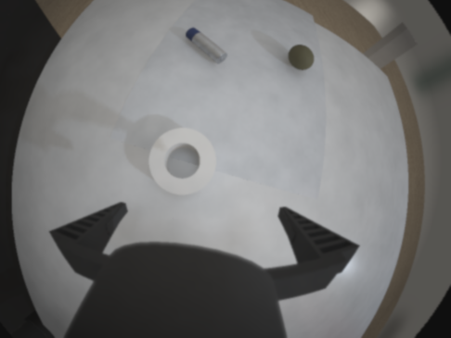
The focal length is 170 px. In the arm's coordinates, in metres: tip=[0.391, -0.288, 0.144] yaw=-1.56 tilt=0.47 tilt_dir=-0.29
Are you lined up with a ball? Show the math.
Ball: pixel (301, 56)
Going straight down, the gripper lands at: (196, 202)
Error right in the picture ≈ 0.128 m
Error up in the picture ≈ 0.184 m
Picture right, in the arm's axes = (cos(yaw), sin(yaw)) = (cos(-1.56), sin(-1.56)) = (0.011, -1.000)
Picture up, in the arm's axes = (-sin(yaw), cos(yaw)) = (1.000, 0.011)
Move = error right · picture right + error up · picture up = 0.128 · (0.011, -1.000) + 0.184 · (1.000, 0.011) = (0.185, -0.126) m
Target = tip + move = (0.391, -0.288) + (0.185, -0.126) = (0.576, -0.414) m
Length of the move = √(0.185² + (-0.126)²) = 0.224 m
Lined up (within 0.02 m)? 0.224 ≥ 0.02, so no
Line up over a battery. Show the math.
Battery: pixel (206, 45)
Going straight down, the gripper lands at: (196, 202)
Error right in the picture ≈ 0.003 m
Error up in the picture ≈ 0.182 m
Picture right, in the arm's axes = (cos(yaw), sin(yaw)) = (cos(-1.56), sin(-1.56)) = (0.011, -1.000)
Picture up, in the arm's axes = (-sin(yaw), cos(yaw)) = (1.000, 0.011)
Move = error right · picture right + error up · picture up = 0.003 · (0.011, -1.000) + 0.182 · (1.000, 0.011) = (0.182, -0.001) m
Target = tip + move = (0.391, -0.288) + (0.182, -0.001) = (0.573, -0.289) m
Length of the move = √(0.182² + (-0.001)²) = 0.182 m
Lined up before the move (within 0.02 m)? 0.182 ≥ 0.02, so no
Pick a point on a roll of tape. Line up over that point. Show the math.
Roll of tape: pixel (182, 139)
Going straight down, the gripper lands at: (196, 202)
Error right in the picture ≈ -0.015 m
Error up in the picture ≈ 0.058 m
Picture right, in the arm's axes = (cos(yaw), sin(yaw)) = (cos(-1.56), sin(-1.56)) = (0.011, -1.000)
Picture up, in the arm's axes = (-sin(yaw), cos(yaw)) = (1.000, 0.011)
Move = error right · picture right + error up · picture up = -0.015 · (0.011, -1.000) + 0.058 · (1.000, 0.011) = (0.058, 0.016) m
Target = tip + move = (0.391, -0.288) + (0.058, 0.016) = (0.449, -0.272) m
Length of the move = √(0.058² + 0.016²) = 0.060 m
Lined up before the move (within 0.02 m)? 0.060 ≥ 0.02, so no
